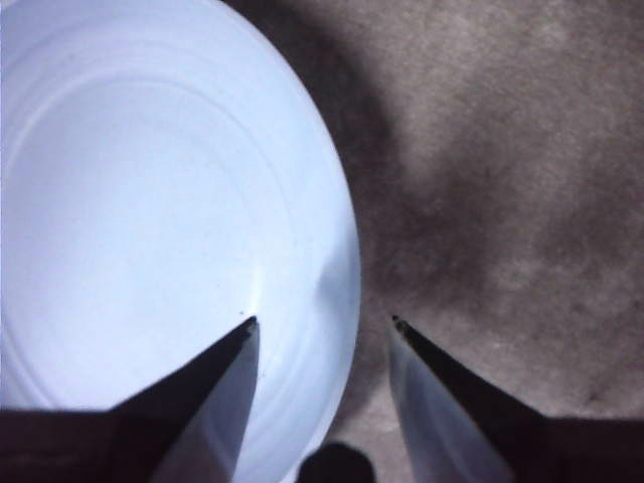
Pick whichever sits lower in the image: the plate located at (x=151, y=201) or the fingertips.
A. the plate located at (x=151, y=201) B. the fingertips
B
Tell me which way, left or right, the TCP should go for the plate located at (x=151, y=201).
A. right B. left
B
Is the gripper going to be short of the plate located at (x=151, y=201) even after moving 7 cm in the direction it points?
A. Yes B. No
B
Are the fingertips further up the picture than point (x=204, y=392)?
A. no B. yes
B
